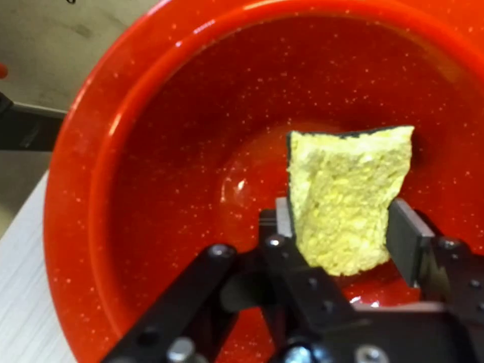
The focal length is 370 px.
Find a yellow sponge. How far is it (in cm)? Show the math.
Pixel: (349, 191)
Edge pixels: (349, 135), (356, 274)
Apparent size = sqrt((356 - 349)^2 + (274 - 135)^2) = 139 px
True size ≈ 6.4 cm
Depth = focal length * true size / apparent size = 370 * 6.4 / 139 = 17.0 cm
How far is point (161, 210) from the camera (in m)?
0.17
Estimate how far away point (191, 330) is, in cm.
9.1
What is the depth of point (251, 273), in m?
0.12
